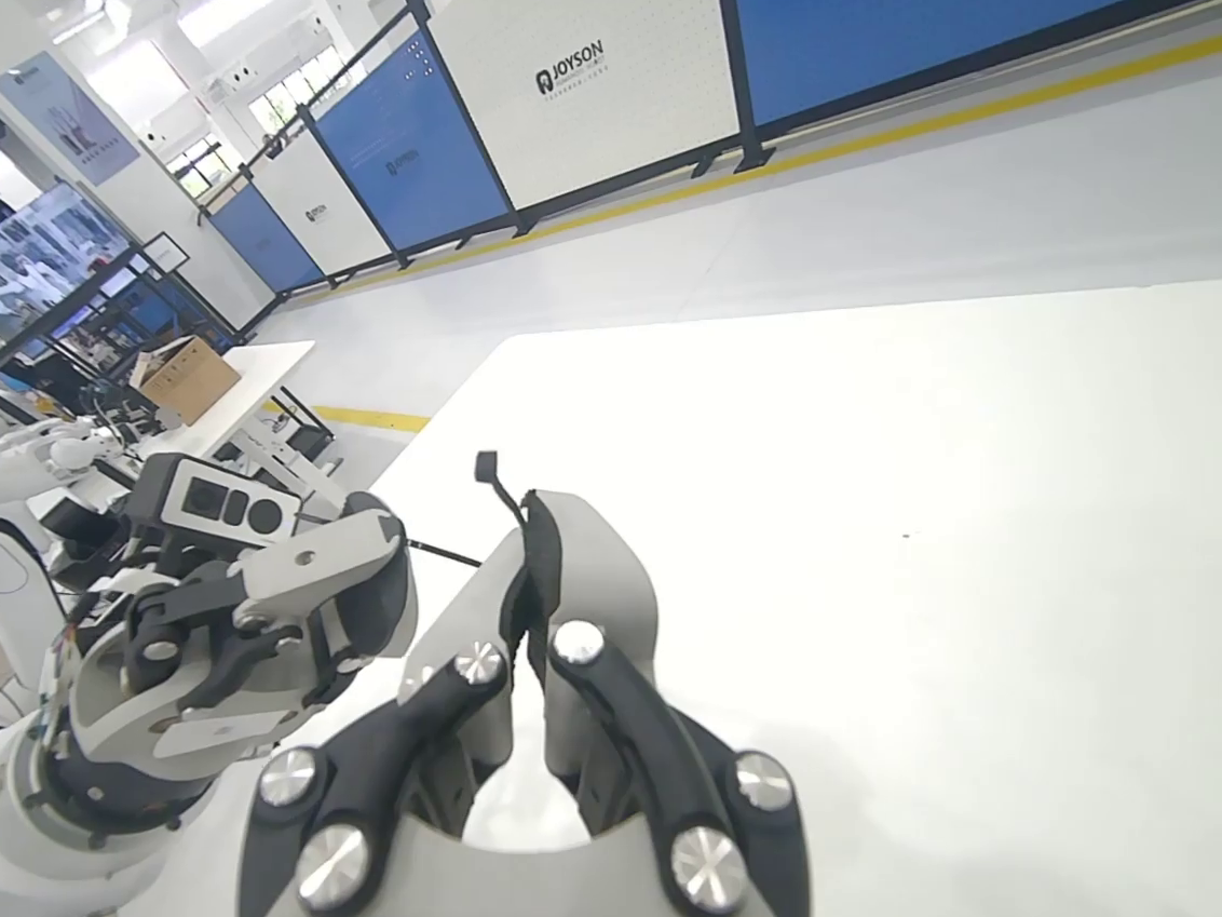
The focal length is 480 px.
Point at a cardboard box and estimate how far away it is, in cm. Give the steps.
Position in the image: (182, 376)
Opposite edges: (154, 402), (209, 347)
Apparent span = √((209 − 154)² + (402 − 347)²) = 78 px
Real span ≈ 21.9 cm
Depth = focal length × real span / apparent span = 480 × 21.9 / 78 = 134.8 cm
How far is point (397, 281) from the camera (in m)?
3.45
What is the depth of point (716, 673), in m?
0.29
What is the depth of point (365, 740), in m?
0.08
